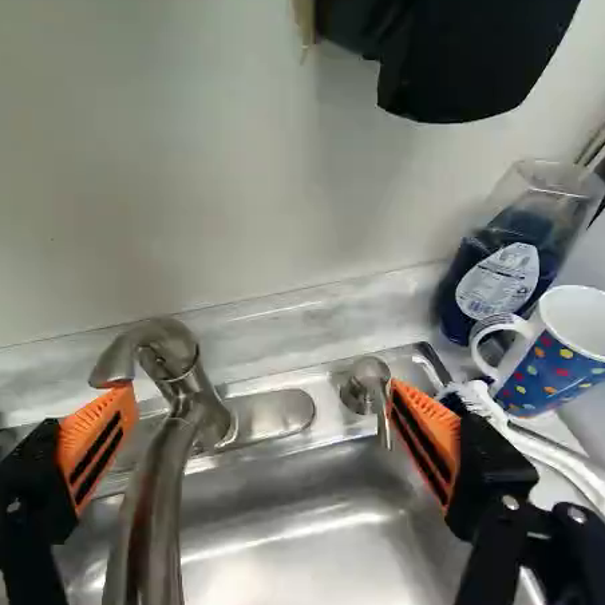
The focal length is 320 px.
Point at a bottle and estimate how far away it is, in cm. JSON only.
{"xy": [542, 204], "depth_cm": 26.0}
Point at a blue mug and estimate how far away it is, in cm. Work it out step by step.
Location: (584, 335)
Edges: (541, 299), (583, 391)
Apparent span = √((583 − 541)² + (391 − 299)²) = 101 px
True span ≈ 9.4 cm
Distance from the camera = focal length × true span ÷ apparent span = 320 × 9.4 ÷ 101 = 29.8 cm
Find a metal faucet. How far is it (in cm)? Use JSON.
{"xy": [143, 589], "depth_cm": 13.7}
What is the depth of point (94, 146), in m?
0.231
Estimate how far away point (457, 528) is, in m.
0.116
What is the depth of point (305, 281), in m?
0.387
